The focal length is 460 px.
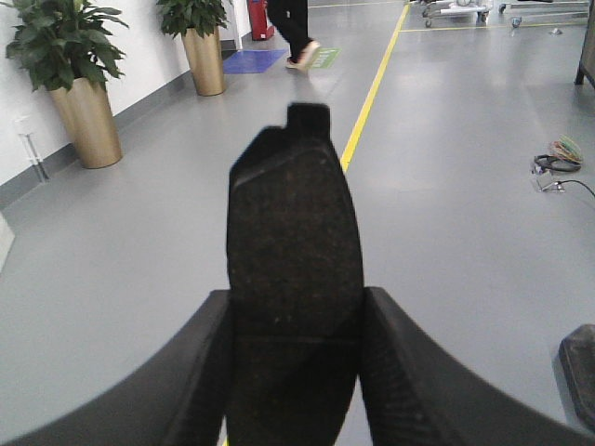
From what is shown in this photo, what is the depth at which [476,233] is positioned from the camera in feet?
6.266

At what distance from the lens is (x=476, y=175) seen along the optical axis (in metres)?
2.325

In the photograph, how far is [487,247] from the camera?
1827mm

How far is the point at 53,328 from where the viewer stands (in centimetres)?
165.3

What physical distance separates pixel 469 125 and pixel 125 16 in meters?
2.488

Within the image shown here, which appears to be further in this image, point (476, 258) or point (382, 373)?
point (476, 258)

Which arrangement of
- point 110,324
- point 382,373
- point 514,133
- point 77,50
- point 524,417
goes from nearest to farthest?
1. point 524,417
2. point 382,373
3. point 110,324
4. point 77,50
5. point 514,133

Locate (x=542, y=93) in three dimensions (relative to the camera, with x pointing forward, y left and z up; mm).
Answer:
(3237, -1719, 802)

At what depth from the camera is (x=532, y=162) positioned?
7.856 ft

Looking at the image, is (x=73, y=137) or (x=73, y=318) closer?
(x=73, y=318)

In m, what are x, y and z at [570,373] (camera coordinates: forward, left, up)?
(1.263, -0.748, -0.456)

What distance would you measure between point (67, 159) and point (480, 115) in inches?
104.31

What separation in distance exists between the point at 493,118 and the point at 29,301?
8.912ft

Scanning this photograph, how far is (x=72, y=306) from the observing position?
174.7cm

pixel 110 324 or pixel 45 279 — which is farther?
pixel 45 279

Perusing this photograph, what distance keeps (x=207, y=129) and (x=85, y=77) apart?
0.894m

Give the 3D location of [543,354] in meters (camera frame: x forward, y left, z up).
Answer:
(1.374, -0.732, -0.437)

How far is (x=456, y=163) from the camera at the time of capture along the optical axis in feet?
8.069

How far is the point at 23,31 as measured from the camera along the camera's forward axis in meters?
2.366

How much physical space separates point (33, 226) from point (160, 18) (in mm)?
2155

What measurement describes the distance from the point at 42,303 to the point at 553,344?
1797 millimetres

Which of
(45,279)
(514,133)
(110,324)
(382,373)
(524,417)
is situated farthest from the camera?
(514,133)

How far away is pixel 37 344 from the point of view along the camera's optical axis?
5.228 ft
